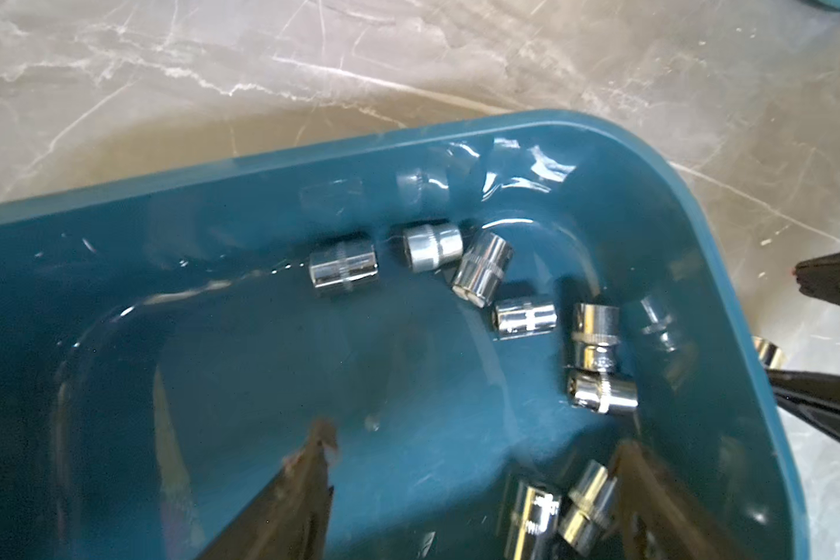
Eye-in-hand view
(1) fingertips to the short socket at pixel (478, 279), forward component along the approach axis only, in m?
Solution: 0.076 metres or so.
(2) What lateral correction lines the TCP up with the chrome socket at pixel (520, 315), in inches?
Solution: 0.9 inches right, approximately.
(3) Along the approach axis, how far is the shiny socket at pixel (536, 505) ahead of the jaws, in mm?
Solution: Looks like 26 millimetres.
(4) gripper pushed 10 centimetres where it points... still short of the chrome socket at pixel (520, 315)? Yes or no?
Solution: no
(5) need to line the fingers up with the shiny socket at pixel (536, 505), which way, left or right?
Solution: My answer: right.
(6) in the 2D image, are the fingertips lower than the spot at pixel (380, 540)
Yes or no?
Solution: No.
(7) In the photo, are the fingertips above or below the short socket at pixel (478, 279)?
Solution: The fingertips appear below the short socket at pixel (478, 279) in the photo.
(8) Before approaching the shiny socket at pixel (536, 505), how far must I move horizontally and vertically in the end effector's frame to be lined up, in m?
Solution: It's 0.026 metres right and 0.058 metres down.
